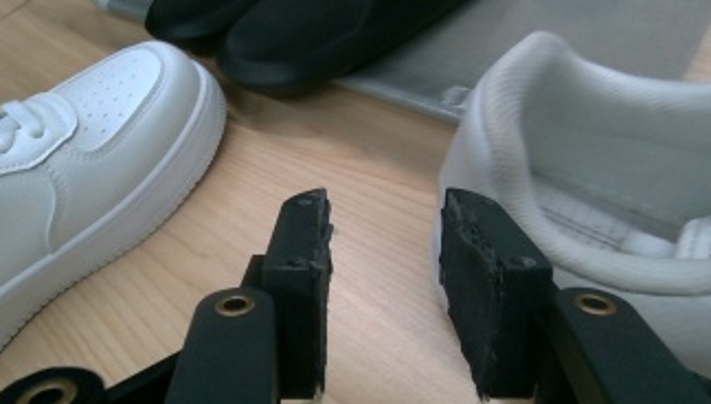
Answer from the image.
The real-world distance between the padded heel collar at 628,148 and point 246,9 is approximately 0.247m.
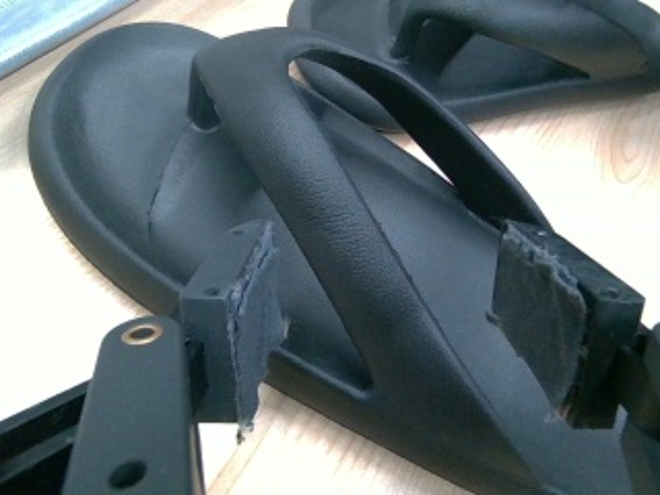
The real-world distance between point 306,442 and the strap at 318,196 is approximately 0.084m.
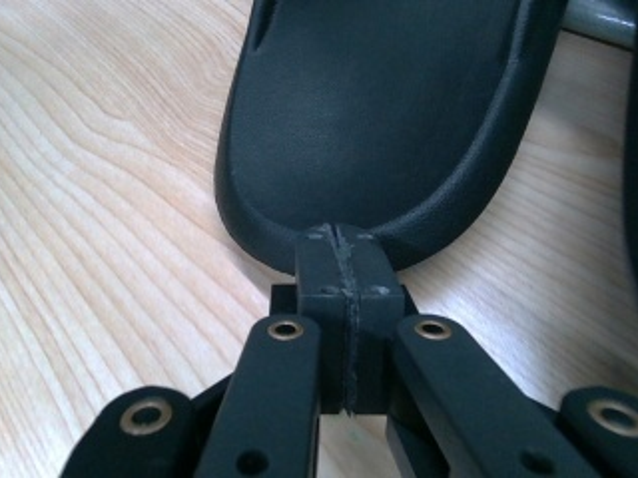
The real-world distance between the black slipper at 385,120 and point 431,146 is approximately 0.019m.
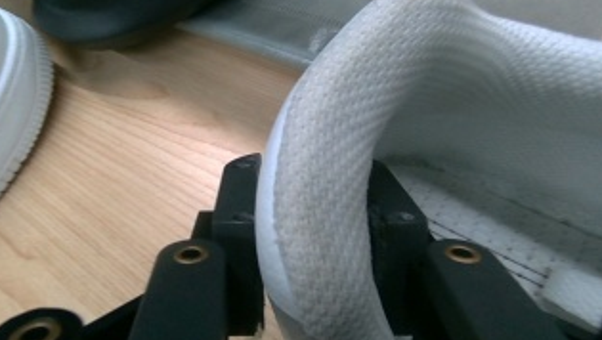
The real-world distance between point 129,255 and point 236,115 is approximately 0.074m.
